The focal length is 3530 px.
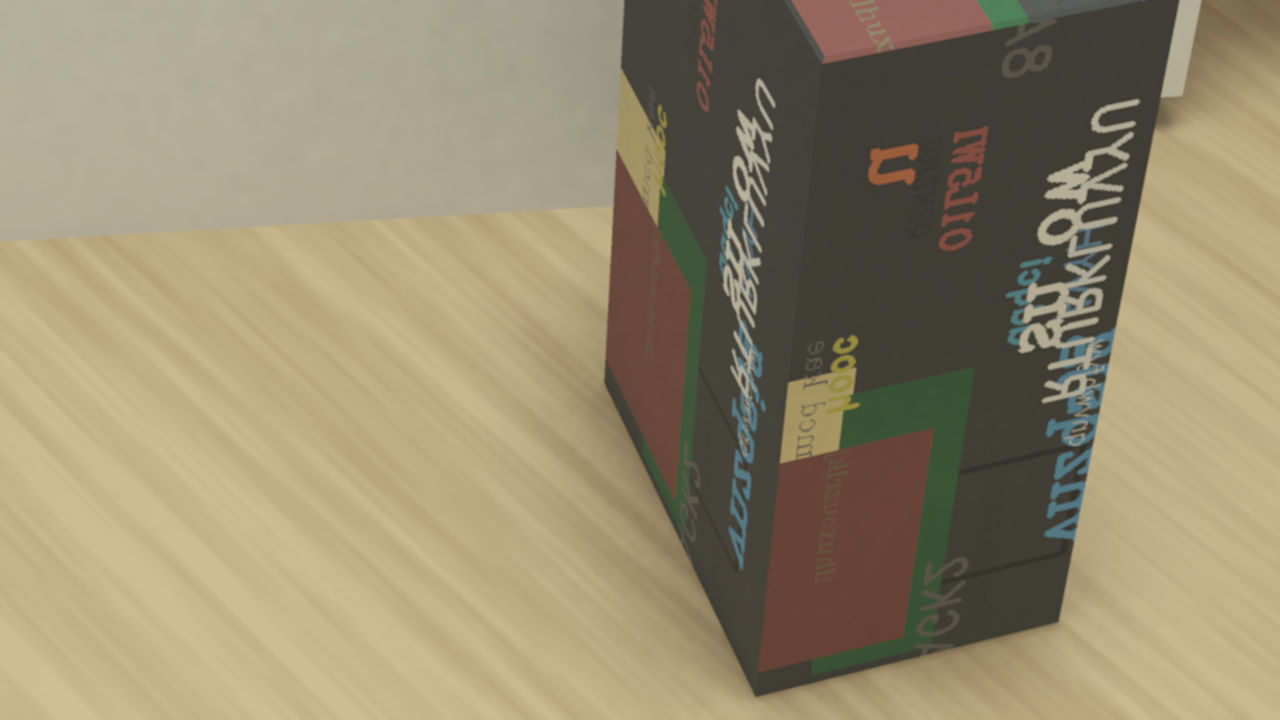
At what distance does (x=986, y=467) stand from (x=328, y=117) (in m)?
0.180

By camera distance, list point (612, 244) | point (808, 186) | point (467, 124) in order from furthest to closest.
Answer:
1. point (467, 124)
2. point (612, 244)
3. point (808, 186)

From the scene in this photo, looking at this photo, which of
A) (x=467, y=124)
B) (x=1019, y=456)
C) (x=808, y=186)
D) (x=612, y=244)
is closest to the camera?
(x=808, y=186)

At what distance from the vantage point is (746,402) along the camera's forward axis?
66.0cm

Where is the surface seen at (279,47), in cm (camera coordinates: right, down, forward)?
(-7.7, -6.7, 75.1)

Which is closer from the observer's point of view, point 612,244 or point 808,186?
point 808,186

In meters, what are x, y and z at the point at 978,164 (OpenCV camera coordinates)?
(0.059, -0.034, 0.610)

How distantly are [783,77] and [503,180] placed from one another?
194mm

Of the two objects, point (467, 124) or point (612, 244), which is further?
point (467, 124)

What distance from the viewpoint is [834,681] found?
0.700m

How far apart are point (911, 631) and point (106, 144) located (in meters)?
0.207

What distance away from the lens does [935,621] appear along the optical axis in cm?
69.8

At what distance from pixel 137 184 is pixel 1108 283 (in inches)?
9.26

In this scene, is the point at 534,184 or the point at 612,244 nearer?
the point at 612,244

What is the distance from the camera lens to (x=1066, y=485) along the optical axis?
68.2 cm

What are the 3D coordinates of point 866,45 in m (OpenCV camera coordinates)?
(0.037, -0.052, 0.583)

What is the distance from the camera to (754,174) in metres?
0.627

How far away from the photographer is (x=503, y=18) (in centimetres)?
75.4

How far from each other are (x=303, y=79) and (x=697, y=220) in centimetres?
12.9

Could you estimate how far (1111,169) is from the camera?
623 millimetres

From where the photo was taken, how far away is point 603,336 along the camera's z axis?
766 millimetres

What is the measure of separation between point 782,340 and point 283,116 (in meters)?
0.175

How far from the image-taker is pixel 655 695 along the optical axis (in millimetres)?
695
